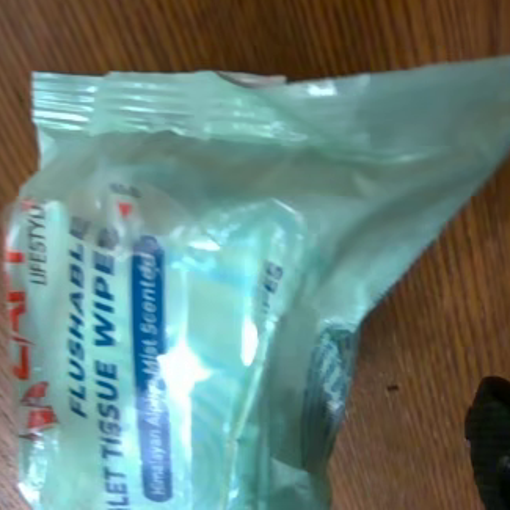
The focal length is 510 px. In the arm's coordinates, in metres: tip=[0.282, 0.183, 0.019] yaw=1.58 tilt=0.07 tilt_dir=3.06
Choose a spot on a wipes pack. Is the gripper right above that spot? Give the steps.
Wipes pack: pixel (239, 198)
Going straight down, the gripper lands at: (215, 409)
Error right in the picture ≈ 0.003 m
Error up in the picture ≈ 0.047 m
Picture right, in the arm's axes = (cos(yaw), sin(yaw)) = (cos(1.58), sin(1.58)) = (-0.009, 1.000)
Picture up, in the arm's axes = (-sin(yaw), cos(yaw)) = (-1.000, -0.009)
Move = error right × picture right + error up × picture up = 0.003 × (-0.009, 1.000) + 0.047 × (-1.000, -0.009) = (-0.047, 0.003) m
Target = tip + move = (0.282, 0.183) + (-0.047, 0.003) = (0.235, 0.186) m
Length of the move = √((-0.047)² + 0.003²) = 0.047 m
Lined up (within 0.02 m)? 0.047 ≥ 0.02, so no
